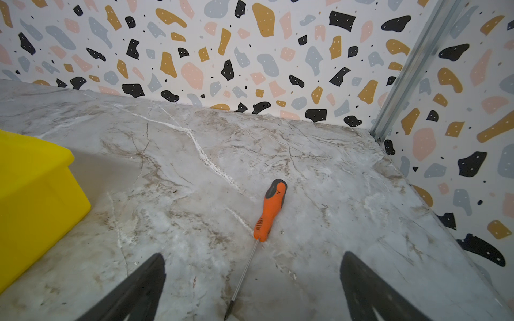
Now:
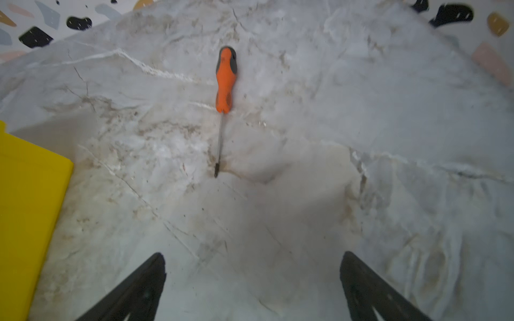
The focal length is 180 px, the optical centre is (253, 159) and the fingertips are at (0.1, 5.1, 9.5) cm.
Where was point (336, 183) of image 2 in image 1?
out of view
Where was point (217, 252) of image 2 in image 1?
out of view
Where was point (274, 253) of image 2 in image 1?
out of view
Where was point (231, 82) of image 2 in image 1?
[275, 213]
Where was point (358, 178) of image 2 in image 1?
out of view
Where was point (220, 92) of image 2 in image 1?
[265, 220]
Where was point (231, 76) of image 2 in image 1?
[278, 209]
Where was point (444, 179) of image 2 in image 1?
out of view
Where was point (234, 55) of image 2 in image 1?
[286, 191]
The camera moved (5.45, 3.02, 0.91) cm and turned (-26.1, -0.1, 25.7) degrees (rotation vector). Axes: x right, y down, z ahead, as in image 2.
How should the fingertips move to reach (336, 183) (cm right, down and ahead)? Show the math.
Match in image 1: out of view, so can't triangulate
Depth by eye ≈ 16.1 cm
Right of the camera = (x - centre x) × depth / focal length = (336 - 253) × 16.1 / 180 = 7.4 cm
Down from the camera = (y - centre y) × depth / focal length = (183 - 159) × 16.1 / 180 = 2.1 cm
From the fingertips = (right, down, depth) - fingertips = (7.4, 2.1, 16.1) - (0.1, 5.1, 9.5) = (7.3, -3.0, 6.6) cm
If I closed now, would that point be between the fingertips? no
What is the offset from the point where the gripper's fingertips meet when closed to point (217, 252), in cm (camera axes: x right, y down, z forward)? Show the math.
Match in image 1: out of view, so can't triangulate
Depth by eye ≈ 15.7 cm
Right of the camera ≈ -3.1 cm
Down from the camera ≈ 7.6 cm
From the fingertips = (right, down, depth) - fingertips = (-3.1, 7.6, 15.7) - (0.1, 5.1, 9.5) = (-3.2, 2.5, 6.2) cm
If I closed now, would that point be between the fingertips? no
